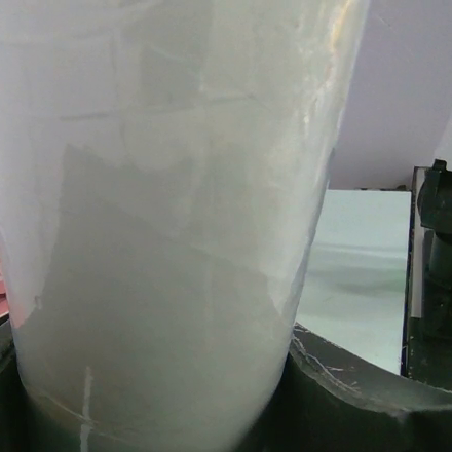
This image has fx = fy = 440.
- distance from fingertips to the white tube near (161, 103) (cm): 10
